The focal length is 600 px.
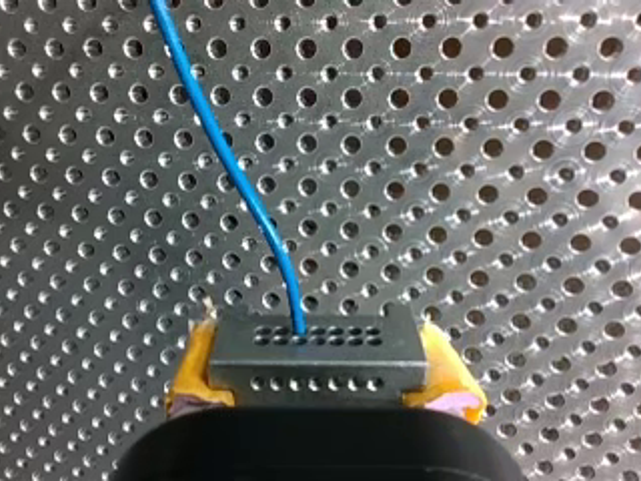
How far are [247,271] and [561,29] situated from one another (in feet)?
0.572

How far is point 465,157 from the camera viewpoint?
0.262 meters

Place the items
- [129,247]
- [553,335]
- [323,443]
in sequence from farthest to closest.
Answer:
1. [129,247]
2. [553,335]
3. [323,443]

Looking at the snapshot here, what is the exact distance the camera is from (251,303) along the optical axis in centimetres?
30.8

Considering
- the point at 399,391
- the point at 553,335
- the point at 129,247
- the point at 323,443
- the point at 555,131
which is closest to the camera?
the point at 323,443

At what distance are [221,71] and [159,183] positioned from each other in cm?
6.4

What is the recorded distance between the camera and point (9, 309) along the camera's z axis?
340mm

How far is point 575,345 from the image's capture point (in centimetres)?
28.1

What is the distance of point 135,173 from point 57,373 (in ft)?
0.455

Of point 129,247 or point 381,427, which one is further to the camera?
point 129,247

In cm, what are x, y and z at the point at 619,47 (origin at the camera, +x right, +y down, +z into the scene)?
(11.6, -7.5, 23.9)

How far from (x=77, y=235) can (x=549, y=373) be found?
0.247m

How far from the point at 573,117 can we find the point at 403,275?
9.9 cm

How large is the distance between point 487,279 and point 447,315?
26 mm

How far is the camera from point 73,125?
294 millimetres

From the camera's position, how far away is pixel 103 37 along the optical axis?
276 mm

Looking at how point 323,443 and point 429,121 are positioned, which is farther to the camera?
point 429,121

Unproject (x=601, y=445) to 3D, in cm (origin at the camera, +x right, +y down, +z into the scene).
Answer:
(13.7, 10.0, 29.6)

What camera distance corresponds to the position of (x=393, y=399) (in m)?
0.112

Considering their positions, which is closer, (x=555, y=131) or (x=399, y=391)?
(x=399, y=391)

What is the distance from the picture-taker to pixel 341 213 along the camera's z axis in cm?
28.2

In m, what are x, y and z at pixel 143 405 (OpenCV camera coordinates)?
(-0.102, 0.096, 0.345)

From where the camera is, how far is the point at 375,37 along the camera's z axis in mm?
253
